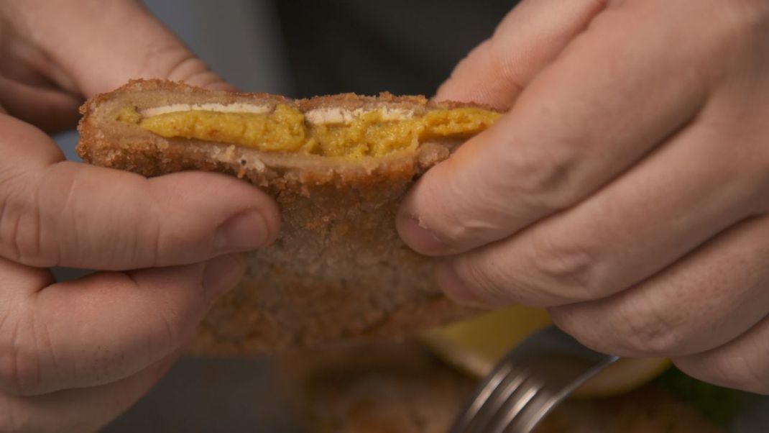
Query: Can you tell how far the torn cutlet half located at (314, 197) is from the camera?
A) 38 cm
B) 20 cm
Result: B
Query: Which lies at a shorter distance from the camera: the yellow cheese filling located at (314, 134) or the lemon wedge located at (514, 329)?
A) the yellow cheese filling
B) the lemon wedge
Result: A
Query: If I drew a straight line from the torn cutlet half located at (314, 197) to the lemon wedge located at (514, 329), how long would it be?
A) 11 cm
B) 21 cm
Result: A
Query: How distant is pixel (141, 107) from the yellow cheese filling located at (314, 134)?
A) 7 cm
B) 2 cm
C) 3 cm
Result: C
